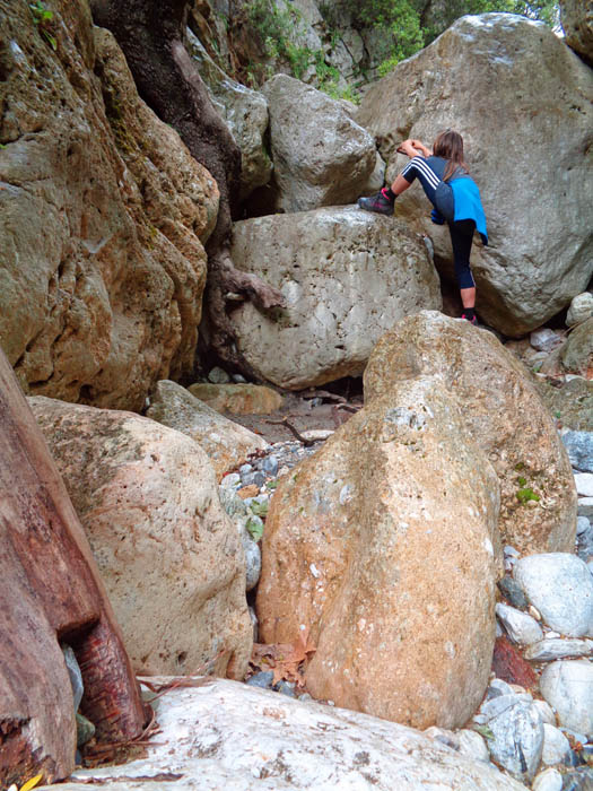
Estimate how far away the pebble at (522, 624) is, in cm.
216.4
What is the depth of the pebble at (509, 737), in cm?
170.1
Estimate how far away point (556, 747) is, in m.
1.755
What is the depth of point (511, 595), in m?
2.330
